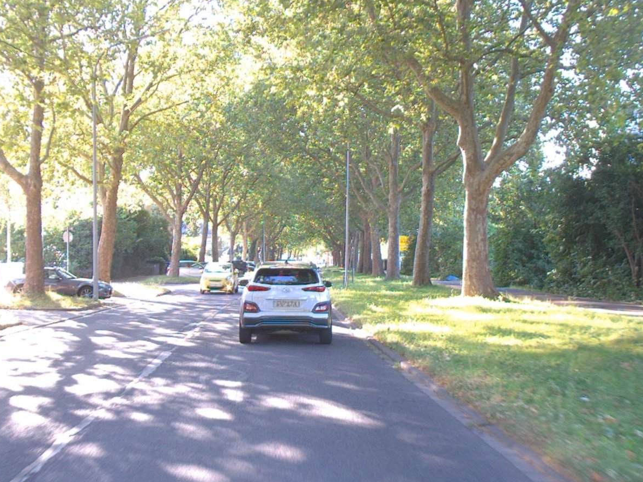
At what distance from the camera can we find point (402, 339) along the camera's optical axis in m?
16.0

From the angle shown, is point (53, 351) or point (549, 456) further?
point (53, 351)

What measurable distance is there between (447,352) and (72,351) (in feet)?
21.1

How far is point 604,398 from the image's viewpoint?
882cm

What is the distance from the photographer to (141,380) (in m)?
11.4

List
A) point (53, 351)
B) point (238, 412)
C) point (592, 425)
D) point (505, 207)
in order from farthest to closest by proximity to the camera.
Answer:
point (505, 207), point (53, 351), point (238, 412), point (592, 425)

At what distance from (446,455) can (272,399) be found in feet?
10.4

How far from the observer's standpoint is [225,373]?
12.2m

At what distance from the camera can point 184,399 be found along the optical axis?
9727mm

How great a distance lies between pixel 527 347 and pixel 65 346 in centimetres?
814

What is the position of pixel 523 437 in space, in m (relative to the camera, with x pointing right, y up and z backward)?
(1.74, -1.61, -7.62)

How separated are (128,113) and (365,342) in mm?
26282

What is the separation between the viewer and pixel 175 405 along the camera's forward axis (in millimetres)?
9402

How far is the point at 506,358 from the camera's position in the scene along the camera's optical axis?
470 inches

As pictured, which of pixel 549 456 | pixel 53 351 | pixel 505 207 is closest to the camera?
pixel 549 456

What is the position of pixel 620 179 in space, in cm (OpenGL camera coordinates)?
(1088, 214, -3246)

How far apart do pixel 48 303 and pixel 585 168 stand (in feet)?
73.0

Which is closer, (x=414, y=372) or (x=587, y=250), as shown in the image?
(x=414, y=372)

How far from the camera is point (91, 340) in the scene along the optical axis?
1720cm

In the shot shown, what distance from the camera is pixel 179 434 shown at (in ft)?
25.6

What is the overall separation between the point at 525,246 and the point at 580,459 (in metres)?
40.6

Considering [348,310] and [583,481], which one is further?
[348,310]

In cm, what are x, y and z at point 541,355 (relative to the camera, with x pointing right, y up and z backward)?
(307, -153, -1240)
